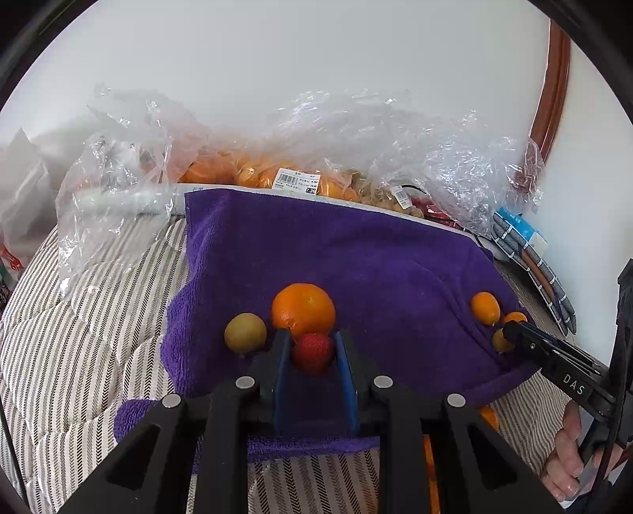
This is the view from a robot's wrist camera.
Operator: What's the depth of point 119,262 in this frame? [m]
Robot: I'd say 0.164 m.
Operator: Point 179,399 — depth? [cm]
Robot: I'd say 6.5 cm.
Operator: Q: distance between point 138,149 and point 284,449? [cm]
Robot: Roughly 27.4 cm in a straight line.
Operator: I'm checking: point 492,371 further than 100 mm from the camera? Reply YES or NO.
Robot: YES.
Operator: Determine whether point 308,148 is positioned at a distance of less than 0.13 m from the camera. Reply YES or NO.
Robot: NO.
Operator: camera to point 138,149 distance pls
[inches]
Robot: Maybe 6.8 in.
